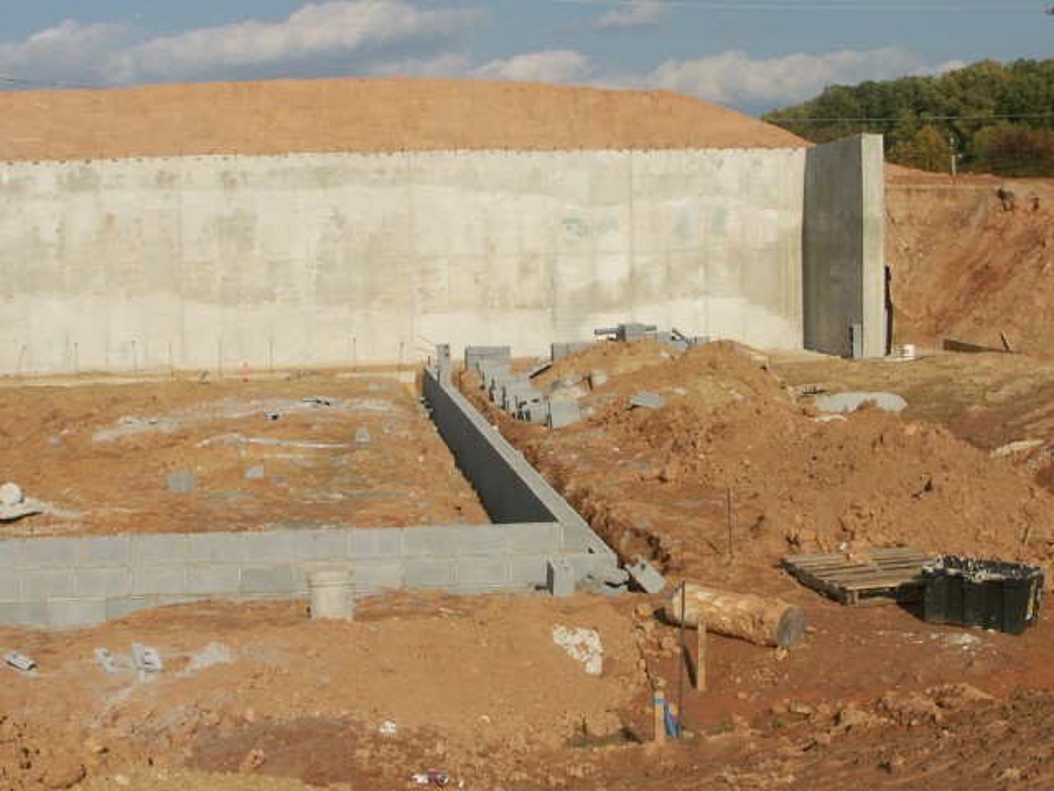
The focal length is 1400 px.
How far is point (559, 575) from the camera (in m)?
11.89
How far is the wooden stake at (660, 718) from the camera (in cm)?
918.8
